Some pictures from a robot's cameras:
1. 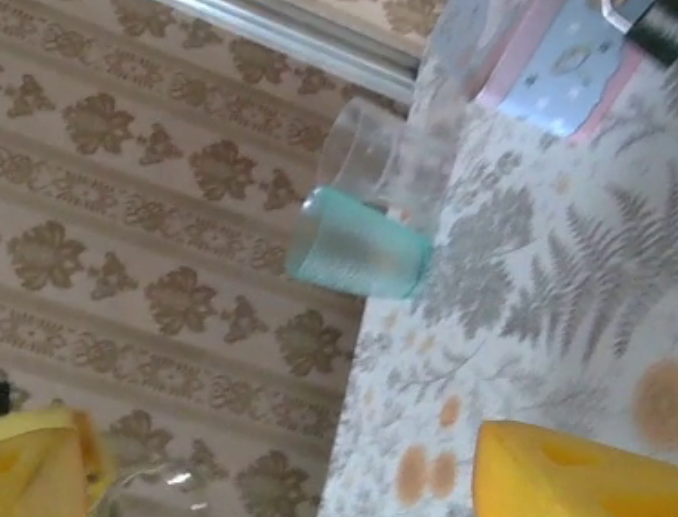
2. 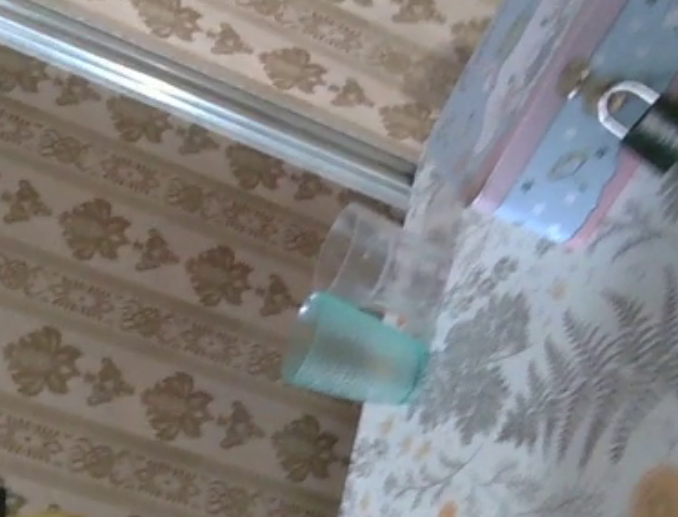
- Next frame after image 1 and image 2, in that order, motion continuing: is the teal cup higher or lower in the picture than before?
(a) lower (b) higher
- a
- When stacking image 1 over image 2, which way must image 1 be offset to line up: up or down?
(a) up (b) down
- b
